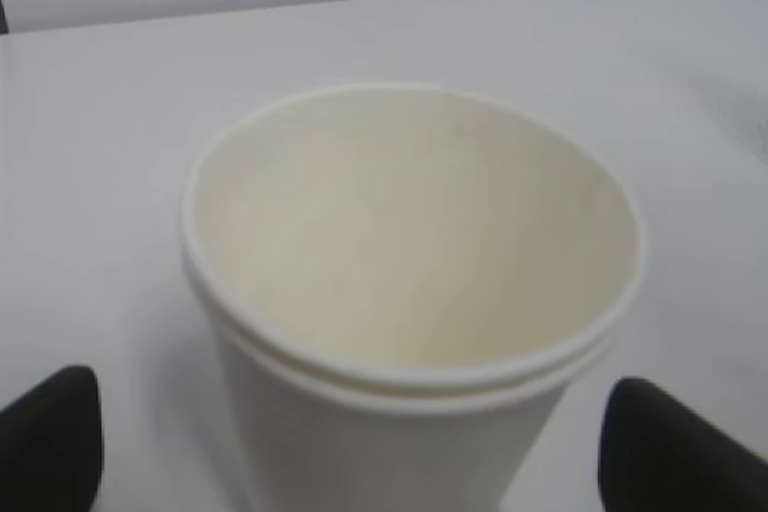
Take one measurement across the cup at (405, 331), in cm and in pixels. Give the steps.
Actual size ≈ 6.3 cm
Edge pixels: (227, 381), (643, 266)
Apparent size = √((643 - 227)² + (381 - 266)²) = 432 px
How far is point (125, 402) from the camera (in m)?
0.17
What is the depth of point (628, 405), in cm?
11.0
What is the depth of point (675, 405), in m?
0.11
